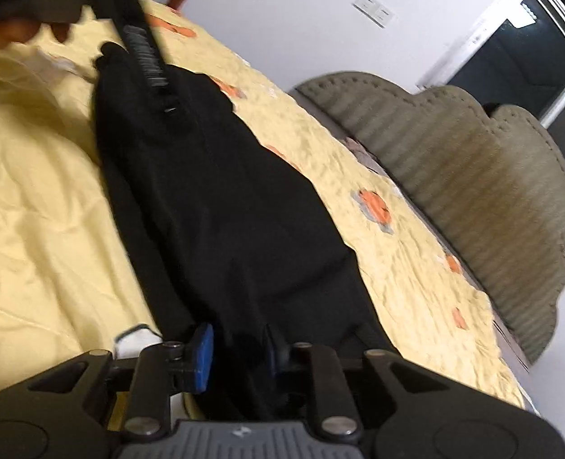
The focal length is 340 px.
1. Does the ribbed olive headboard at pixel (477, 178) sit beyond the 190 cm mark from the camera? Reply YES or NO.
NO
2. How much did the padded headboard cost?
Can't tell from the photo
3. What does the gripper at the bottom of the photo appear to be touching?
Black fabric
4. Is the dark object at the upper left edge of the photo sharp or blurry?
Blurry
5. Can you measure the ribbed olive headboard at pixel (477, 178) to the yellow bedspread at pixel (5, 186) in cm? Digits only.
163
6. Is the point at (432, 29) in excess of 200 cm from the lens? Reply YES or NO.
NO
